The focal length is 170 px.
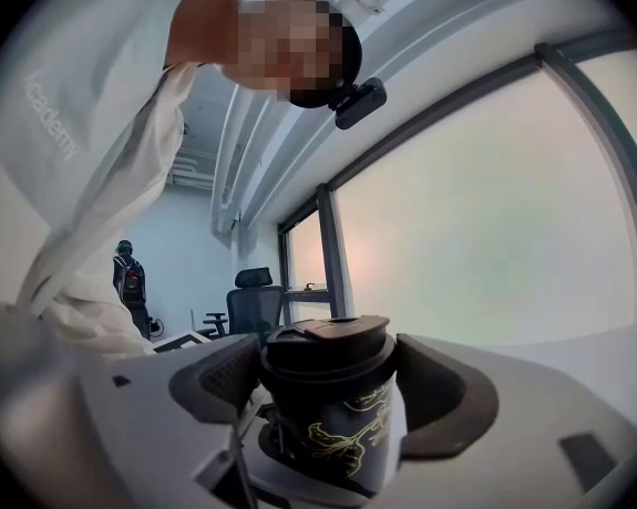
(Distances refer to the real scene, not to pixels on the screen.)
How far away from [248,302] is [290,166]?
47.17 inches

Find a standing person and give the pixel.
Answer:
[130, 281]

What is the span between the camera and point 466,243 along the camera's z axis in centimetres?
58.0

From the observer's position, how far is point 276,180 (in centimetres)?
150.9

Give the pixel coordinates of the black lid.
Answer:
(328, 348)

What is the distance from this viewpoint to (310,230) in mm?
1574

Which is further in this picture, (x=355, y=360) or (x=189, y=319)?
(x=189, y=319)

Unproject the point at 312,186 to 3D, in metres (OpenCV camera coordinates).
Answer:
(-0.051, -0.606, 1.427)

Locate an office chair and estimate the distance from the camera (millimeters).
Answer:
(253, 298), 1346 millimeters

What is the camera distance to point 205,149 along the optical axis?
196.1 cm

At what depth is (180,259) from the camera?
2.016m

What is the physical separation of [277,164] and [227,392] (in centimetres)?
160.4

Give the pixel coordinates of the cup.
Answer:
(339, 434)

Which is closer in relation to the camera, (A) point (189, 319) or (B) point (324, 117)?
(B) point (324, 117)

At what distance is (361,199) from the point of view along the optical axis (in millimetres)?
1116

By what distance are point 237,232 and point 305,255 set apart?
1238 millimetres

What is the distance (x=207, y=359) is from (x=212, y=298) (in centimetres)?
264.3

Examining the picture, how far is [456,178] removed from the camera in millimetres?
614

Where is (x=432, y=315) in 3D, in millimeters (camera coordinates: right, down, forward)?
(542, 294, 677)

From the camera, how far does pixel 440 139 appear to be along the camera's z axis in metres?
0.662

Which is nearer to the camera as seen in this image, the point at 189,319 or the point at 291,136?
the point at 291,136
